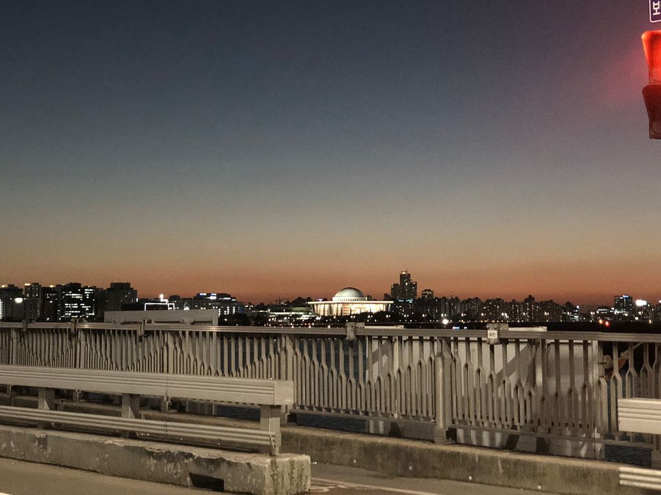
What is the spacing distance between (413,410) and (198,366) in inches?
163

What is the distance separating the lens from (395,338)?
11366 mm

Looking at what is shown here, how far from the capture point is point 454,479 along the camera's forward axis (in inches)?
404

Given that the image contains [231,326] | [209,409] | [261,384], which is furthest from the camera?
[209,409]

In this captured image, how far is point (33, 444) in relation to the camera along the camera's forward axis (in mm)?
11072

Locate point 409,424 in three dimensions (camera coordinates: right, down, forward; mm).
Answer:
(998, 2228, 11551)

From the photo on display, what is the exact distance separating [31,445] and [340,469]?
375cm

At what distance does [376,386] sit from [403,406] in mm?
461

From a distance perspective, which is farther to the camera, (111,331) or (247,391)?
(111,331)

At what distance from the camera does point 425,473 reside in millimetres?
10509

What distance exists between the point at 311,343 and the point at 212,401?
272 cm

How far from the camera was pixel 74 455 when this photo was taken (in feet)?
34.8

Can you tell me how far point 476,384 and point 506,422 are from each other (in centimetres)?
54

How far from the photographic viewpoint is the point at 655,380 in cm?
922

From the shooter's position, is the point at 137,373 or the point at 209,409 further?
the point at 209,409

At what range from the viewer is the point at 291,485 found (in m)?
9.15

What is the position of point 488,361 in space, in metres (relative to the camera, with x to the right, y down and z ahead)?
(1.81, 1.30, 10.48)

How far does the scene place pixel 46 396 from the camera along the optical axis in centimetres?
1153

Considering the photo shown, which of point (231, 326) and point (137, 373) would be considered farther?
point (231, 326)

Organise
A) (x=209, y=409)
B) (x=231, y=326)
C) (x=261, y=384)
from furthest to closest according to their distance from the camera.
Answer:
(x=209, y=409)
(x=231, y=326)
(x=261, y=384)

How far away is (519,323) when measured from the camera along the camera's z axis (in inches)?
1092

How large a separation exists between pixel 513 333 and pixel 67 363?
9254 mm

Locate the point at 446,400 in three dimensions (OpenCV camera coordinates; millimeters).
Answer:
(1368, 1806, 10797)
